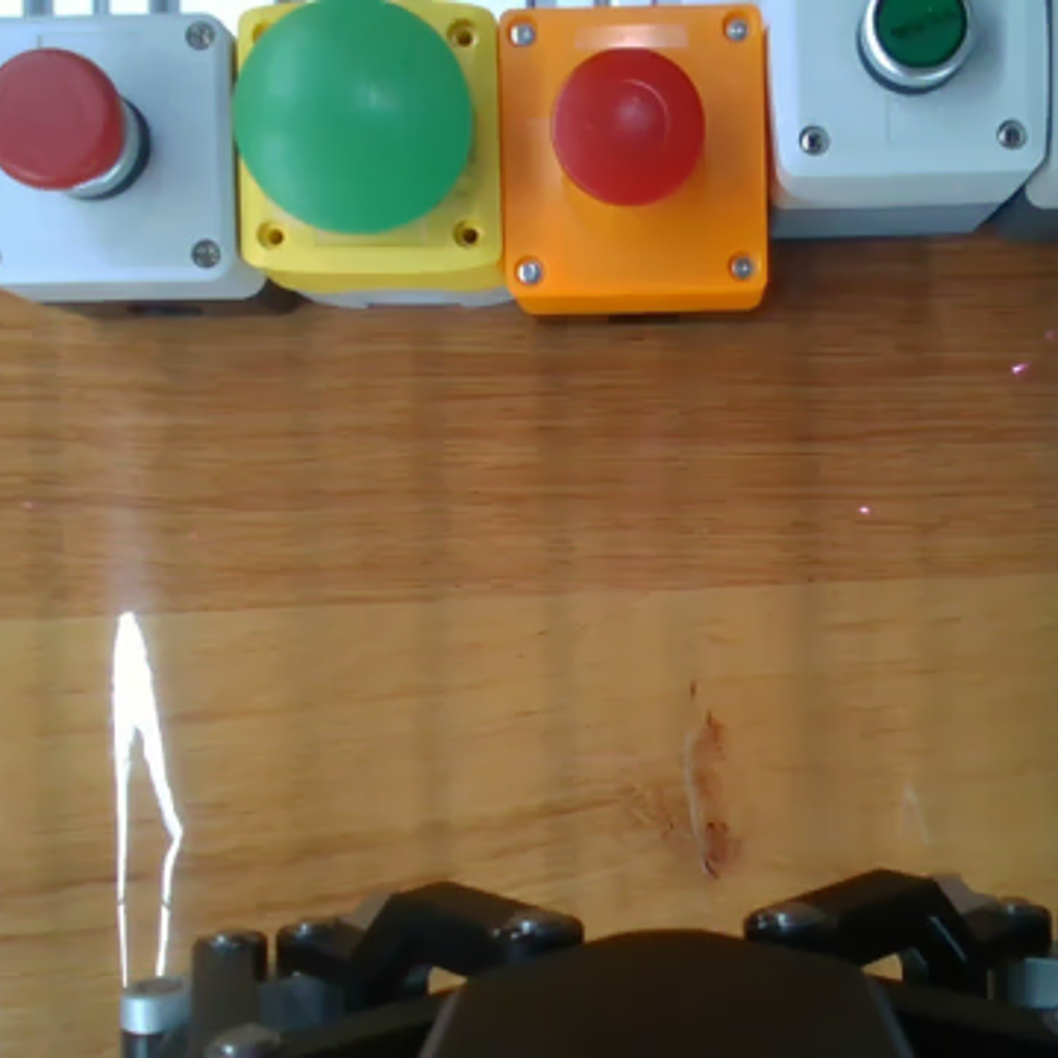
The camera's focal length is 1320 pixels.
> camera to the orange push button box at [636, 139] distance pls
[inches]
13 in
